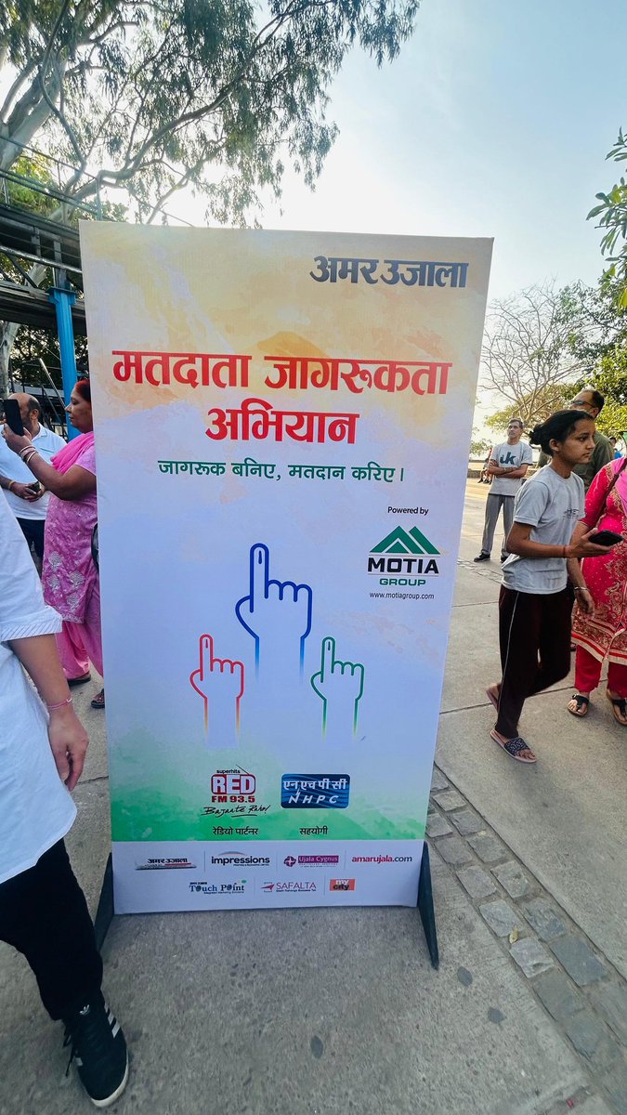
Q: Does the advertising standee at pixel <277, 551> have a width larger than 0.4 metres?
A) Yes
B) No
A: A)
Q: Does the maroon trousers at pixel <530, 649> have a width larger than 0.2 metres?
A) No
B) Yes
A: B)
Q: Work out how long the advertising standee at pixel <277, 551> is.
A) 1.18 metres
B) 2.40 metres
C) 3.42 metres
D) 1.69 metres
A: D)
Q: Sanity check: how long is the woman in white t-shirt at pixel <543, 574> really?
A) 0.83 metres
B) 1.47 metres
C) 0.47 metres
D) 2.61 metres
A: B)
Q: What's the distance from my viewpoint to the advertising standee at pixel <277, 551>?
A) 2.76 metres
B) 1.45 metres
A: B)
